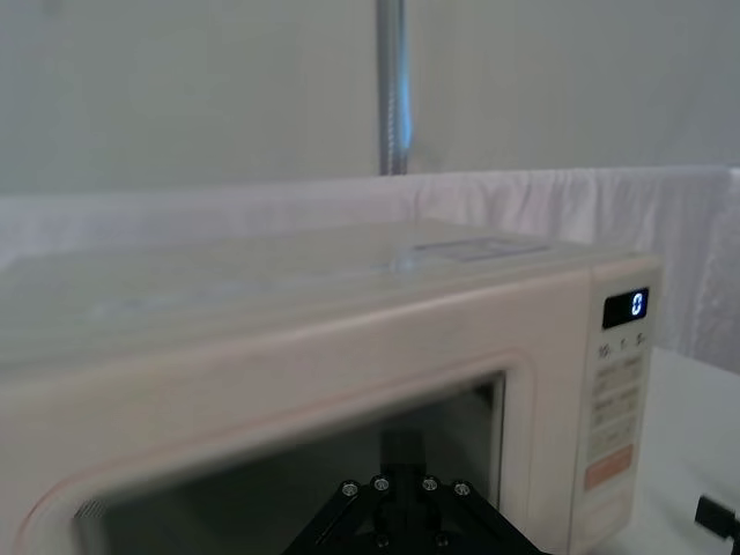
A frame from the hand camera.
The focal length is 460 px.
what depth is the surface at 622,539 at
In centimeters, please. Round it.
38 centimeters
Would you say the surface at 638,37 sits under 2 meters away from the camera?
yes
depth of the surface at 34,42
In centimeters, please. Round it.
60 centimeters
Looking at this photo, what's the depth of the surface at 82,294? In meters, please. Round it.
0.27 meters
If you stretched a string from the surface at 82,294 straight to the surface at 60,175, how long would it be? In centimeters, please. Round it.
49 centimeters
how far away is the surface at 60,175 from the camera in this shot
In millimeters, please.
640 millimeters
